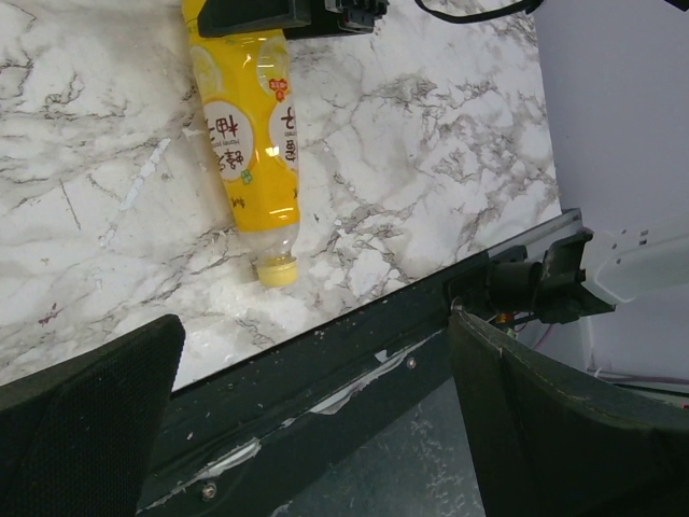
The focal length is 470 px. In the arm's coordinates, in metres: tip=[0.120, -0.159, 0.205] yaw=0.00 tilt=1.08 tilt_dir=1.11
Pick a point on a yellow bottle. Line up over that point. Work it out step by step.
Yellow bottle: at (242, 59)
Spot straight below the gripper: (121, 302)
Gap right in the image ≈ 0.055 m
Gap up in the image ≈ 0.156 m
Image right, in the arm's axes = (cos(yaw), sin(yaw)) = (cos(0.00), sin(0.00)) = (1.000, 0.000)
Image up, in the arm's axes = (-sin(yaw), cos(yaw)) = (0.000, 1.000)
Move = gap right * image right + gap up * image up = 0.055 * (1.000, 0.000) + 0.156 * (0.000, 1.000) = (0.055, 0.156) m
Target = tip + move = (0.120, -0.159) + (0.055, 0.156) = (0.175, -0.003) m
Distance to move = sqrt(0.055^2 + 0.156^2) = 0.165 m
Lined up already (within 0.02 m)? 0.165 >= 0.02, so no
